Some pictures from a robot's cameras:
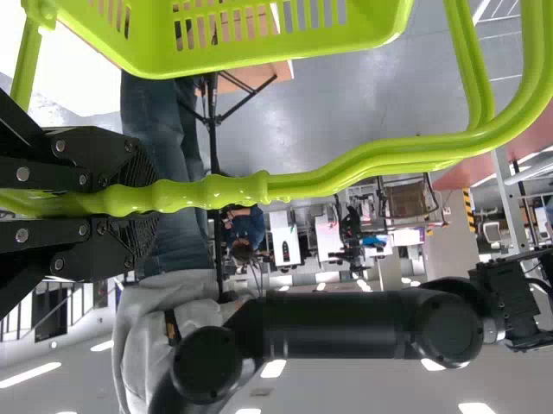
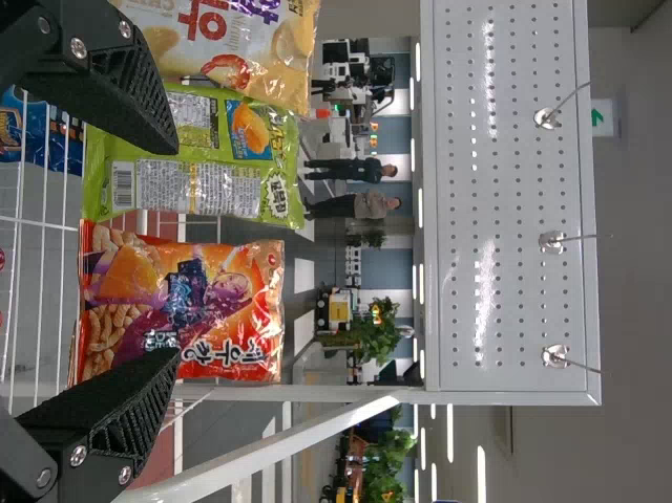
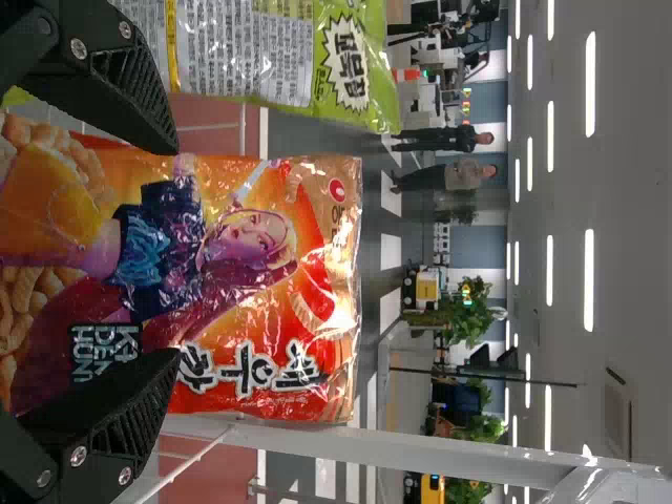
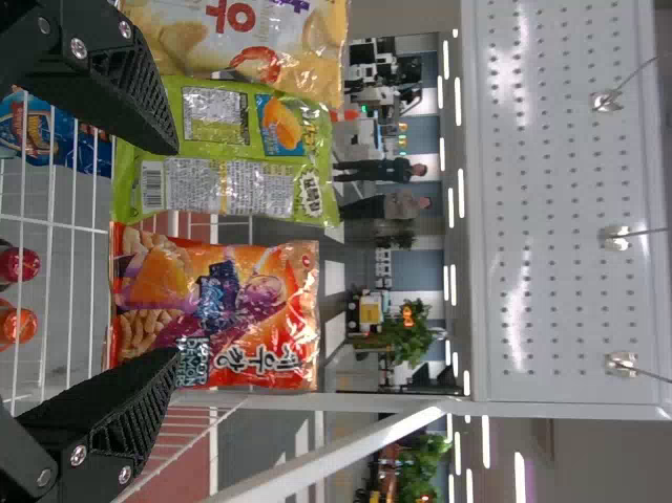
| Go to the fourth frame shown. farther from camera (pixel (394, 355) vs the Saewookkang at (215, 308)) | pixel (394, 355) |
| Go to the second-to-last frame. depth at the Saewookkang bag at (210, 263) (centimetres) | 22 |
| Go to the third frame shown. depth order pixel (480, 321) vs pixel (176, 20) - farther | pixel (480, 321) |
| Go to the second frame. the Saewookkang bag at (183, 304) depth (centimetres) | 42 |
